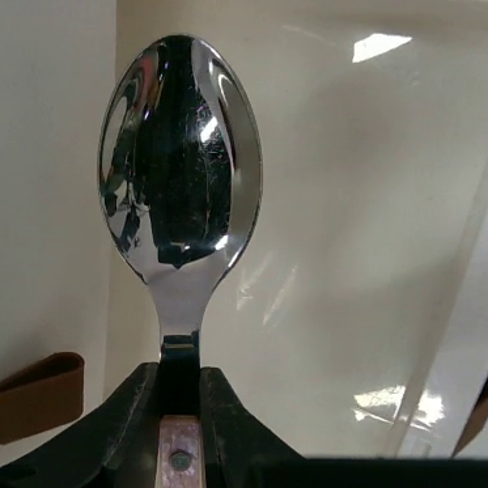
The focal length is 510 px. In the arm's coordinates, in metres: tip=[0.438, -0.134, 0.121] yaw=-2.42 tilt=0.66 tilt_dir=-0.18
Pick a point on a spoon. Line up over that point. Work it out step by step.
Spoon: at (179, 178)
Where the gripper would land: (283, 283)
Gap right in the image ≈ 0.007 m, after correcting for the viewing angle (in raw pixels, the point is left of the landing spot)
Gap up in the image ≈ 0.058 m
Image right, in the arm's axes = (cos(yaw), sin(yaw)) = (cos(-2.42), sin(-2.42)) = (-0.751, -0.661)
Image up, in the arm's axes = (-sin(yaw), cos(yaw)) = (0.661, -0.751)
Move = gap right × image right + gap up × image up = 0.007 × (-0.751, -0.661) + 0.058 × (0.661, -0.751) = (0.033, -0.048) m
New position = tip + move = (0.438, -0.134) + (0.033, -0.048) = (0.471, -0.182) m
Distance to move = √(0.033² + (-0.048)²) = 0.058 m
Lined up before the move (within 0.02 m)? 0.058 ≥ 0.02, so no
